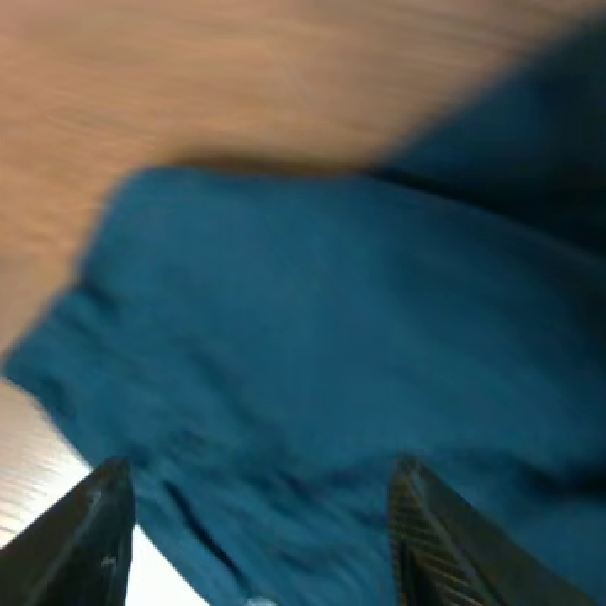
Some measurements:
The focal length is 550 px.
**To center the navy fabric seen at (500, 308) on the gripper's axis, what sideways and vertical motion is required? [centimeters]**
right by 12.8cm and down by 5.3cm

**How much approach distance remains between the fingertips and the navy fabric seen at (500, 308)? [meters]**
approx. 0.190m

